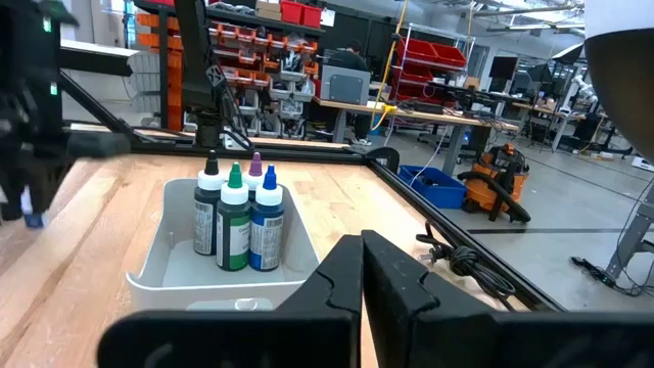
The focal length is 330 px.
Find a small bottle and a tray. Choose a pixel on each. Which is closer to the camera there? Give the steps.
Small bottle: pixel (267, 225), depth: about 34.1 cm
Tray: pixel (217, 294), depth: about 22.6 cm
Compare the depths: 22.6 < 34.1
Answer: tray
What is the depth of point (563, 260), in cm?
223.6
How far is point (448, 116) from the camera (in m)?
2.753
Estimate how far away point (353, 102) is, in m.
2.353
